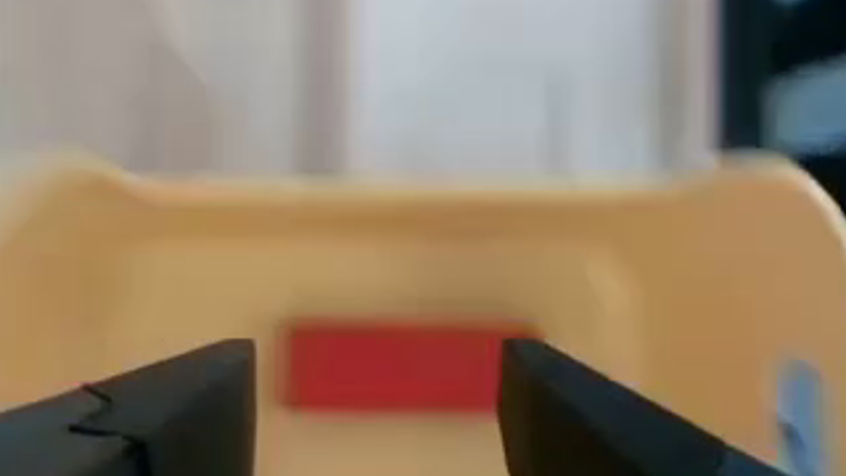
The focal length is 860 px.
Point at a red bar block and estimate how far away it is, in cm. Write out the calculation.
Position in the image: (363, 366)
Endpoints: (408, 323), (408, 411)
Apparent size = 411 − 323 = 88 px
True size ≈ 2.6 cm
Distance = focal length × true size ÷ apparent size = 860 × 2.6 ÷ 88 = 25.4 cm
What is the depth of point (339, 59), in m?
0.26
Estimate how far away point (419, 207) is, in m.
0.23
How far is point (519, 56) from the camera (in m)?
0.27
